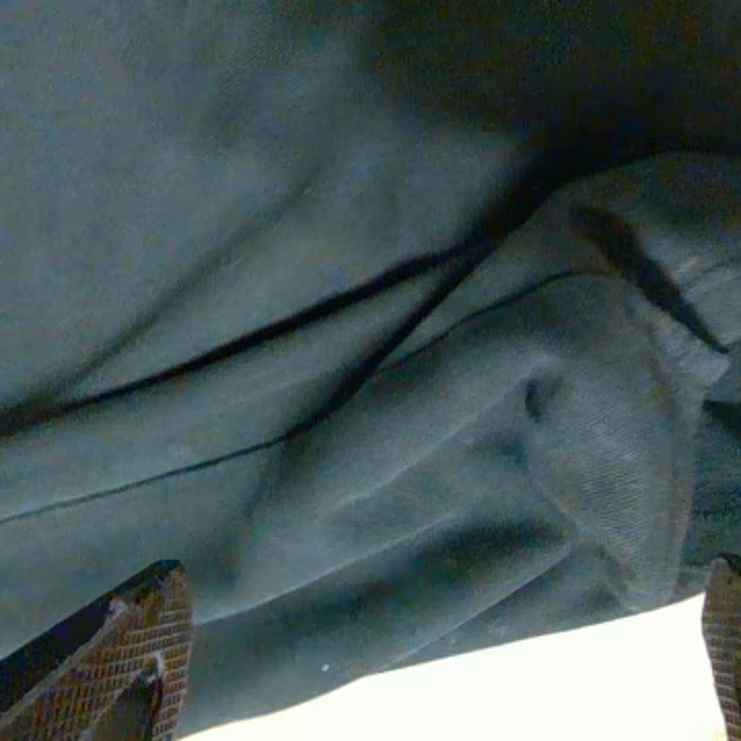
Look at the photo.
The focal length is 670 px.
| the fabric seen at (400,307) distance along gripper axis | 8.8 cm |
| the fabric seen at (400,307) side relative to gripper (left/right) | left |
